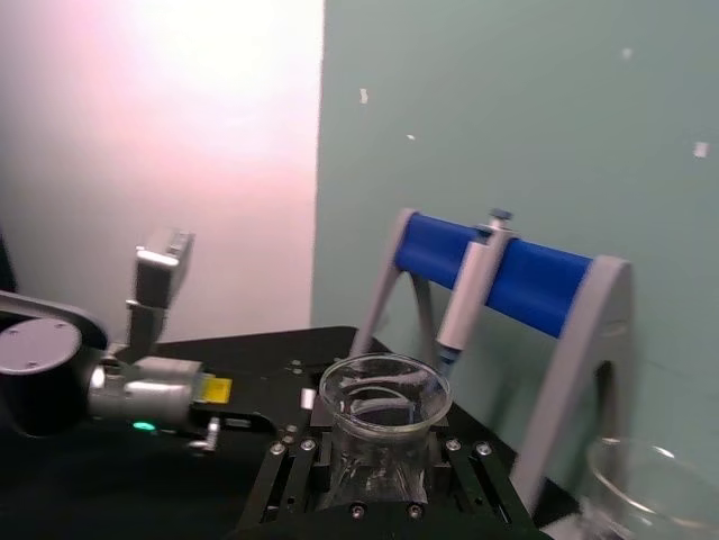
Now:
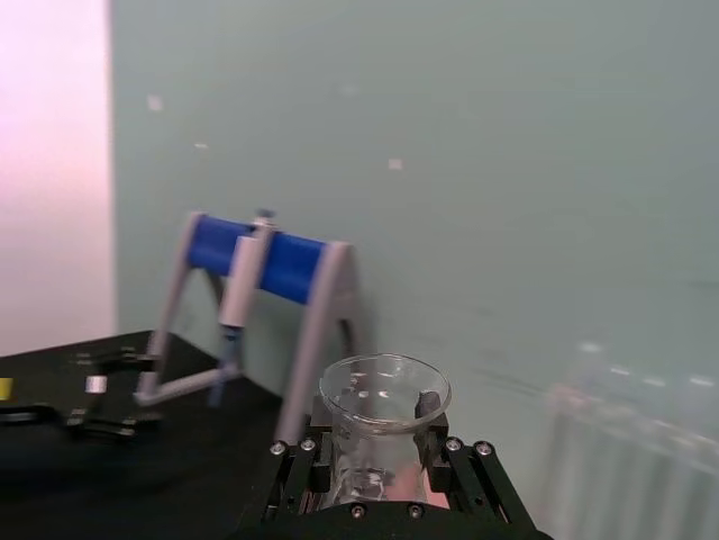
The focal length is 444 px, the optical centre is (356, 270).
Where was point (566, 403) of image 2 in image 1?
out of view
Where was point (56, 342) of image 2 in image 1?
[261, 326]
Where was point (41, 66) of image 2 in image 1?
[268, 71]
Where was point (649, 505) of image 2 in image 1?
out of view
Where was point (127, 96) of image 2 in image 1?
[338, 92]
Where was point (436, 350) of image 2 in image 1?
out of view
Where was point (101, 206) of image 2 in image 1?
[307, 201]
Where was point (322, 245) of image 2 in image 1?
[588, 261]
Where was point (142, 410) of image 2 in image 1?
hidden
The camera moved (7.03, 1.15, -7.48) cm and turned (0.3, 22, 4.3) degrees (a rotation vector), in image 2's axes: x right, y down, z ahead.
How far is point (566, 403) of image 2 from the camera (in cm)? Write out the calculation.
Same point in image 1: out of view, so can't triangulate
Depth: about 39.3 cm
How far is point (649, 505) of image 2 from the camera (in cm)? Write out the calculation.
Same point in image 1: out of view, so can't triangulate
Depth: about 35.9 cm
